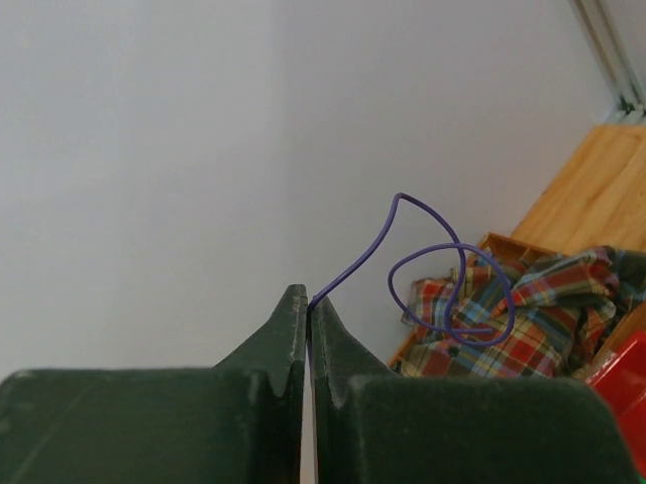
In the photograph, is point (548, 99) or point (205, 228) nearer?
point (205, 228)

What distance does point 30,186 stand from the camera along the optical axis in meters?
0.449

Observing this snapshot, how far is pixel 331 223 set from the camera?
2.010 ft

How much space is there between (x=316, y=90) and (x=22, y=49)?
0.318 m

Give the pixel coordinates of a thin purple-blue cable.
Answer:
(461, 267)

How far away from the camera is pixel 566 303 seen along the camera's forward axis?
0.493m

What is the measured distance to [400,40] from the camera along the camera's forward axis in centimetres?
58.5

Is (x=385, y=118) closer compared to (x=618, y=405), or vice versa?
(x=618, y=405)

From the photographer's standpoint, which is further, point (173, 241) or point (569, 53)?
point (569, 53)

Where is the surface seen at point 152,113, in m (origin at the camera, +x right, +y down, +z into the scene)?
(-0.191, -0.144, 0.483)

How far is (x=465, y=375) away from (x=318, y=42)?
43.2 cm

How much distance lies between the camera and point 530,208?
2.518 feet

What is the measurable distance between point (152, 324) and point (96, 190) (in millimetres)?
178

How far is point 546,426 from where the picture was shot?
0.106 ft

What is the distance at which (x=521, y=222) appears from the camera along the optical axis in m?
0.765

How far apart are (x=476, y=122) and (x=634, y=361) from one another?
0.384 m

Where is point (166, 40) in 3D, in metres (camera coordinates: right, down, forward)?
(-0.172, -0.220, 0.471)

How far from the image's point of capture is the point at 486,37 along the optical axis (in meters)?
0.640
